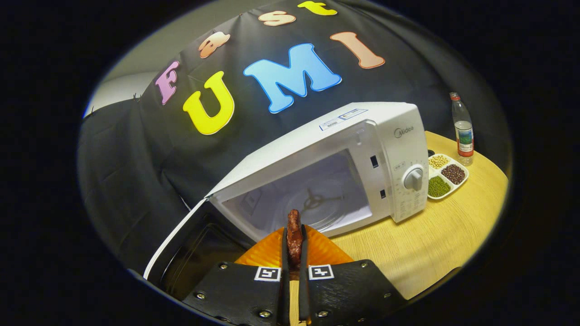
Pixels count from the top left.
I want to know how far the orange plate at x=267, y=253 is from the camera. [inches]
~3.4 in
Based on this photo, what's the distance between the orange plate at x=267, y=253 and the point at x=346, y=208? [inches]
~9.7 in
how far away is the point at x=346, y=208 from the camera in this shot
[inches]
~11.6 in
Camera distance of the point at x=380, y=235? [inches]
~8.8 in
